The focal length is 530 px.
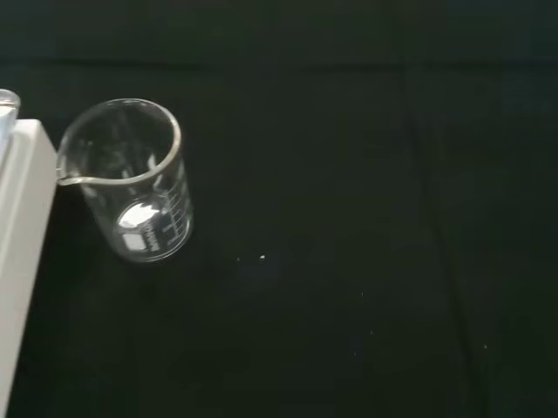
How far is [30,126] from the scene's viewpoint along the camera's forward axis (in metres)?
0.38

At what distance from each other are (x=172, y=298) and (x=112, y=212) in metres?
0.07

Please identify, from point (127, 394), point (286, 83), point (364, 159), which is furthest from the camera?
point (286, 83)

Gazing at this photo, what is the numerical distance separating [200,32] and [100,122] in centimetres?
21.5

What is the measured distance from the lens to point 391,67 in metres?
0.50

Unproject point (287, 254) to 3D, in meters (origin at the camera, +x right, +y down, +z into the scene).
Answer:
(0.004, 0.033, 0.387)

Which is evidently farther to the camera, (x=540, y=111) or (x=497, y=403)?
(x=540, y=111)

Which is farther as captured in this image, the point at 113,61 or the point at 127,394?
the point at 113,61

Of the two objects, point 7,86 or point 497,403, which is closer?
point 497,403

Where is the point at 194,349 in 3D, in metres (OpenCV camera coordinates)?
(-0.056, 0.091, 0.347)

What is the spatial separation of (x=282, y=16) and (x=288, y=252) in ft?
0.88

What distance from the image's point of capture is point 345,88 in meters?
0.48

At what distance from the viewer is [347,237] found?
1.303ft

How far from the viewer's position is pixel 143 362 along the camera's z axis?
0.34 metres

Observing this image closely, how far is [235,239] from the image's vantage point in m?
0.39

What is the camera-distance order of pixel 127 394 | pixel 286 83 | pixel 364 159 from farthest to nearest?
pixel 286 83 → pixel 364 159 → pixel 127 394

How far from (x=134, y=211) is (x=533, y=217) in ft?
0.97

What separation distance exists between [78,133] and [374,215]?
21.7 cm

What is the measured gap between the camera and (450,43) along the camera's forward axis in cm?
52.1

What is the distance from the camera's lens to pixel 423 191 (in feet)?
1.39

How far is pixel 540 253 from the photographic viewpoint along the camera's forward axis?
39.5 centimetres

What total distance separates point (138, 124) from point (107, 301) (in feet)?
0.40

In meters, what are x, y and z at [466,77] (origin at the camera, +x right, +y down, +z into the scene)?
(0.171, -0.123, 0.497)
